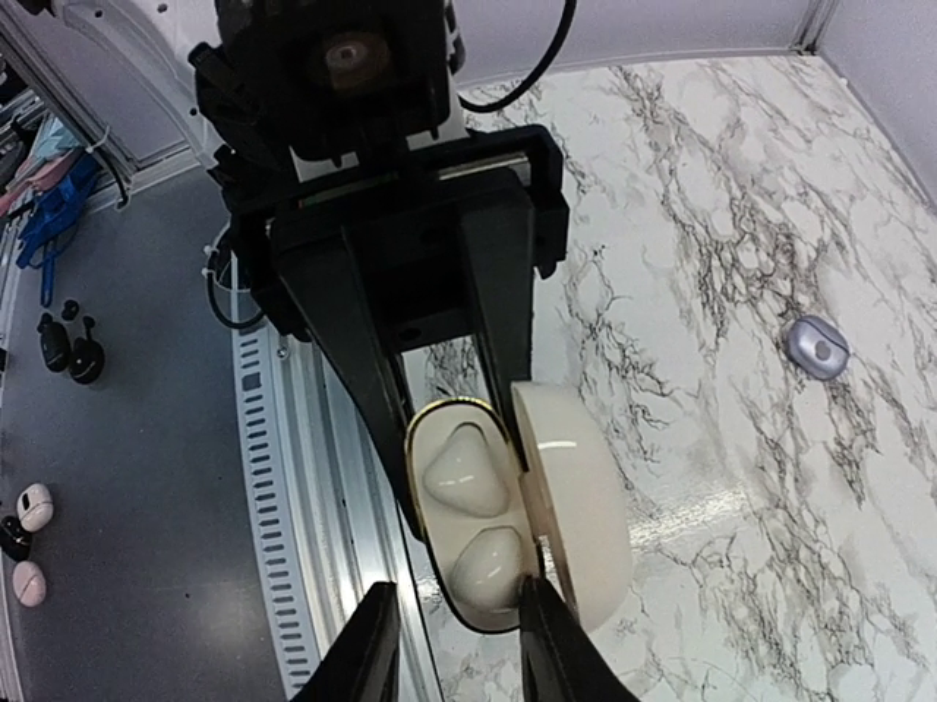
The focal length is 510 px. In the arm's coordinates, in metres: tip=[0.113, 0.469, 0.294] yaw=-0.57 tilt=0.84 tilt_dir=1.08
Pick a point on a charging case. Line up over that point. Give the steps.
Charging case: at (505, 512)
Where the gripper would land: (462, 603)
Gap right in the picture ≈ 0.009 m
Gap up in the picture ≈ 0.019 m
Picture right, in the arm's axes = (cos(yaw), sin(yaw)) = (cos(-0.57), sin(-0.57)) = (0.842, -0.540)
Picture up, in the arm's axes = (-sin(yaw), cos(yaw)) = (0.540, 0.842)
Move = gap right × picture right + gap up × picture up = 0.009 × (0.842, -0.540) + 0.019 × (0.540, 0.842) = (0.018, 0.011) m
New position = tip + move = (0.113, 0.469) + (0.018, 0.011) = (0.131, 0.480) m
Length of the move = √(0.018² + 0.011²) = 0.021 m
Lined up before the move (within 0.02 m)? 0.021 ≥ 0.02, so no
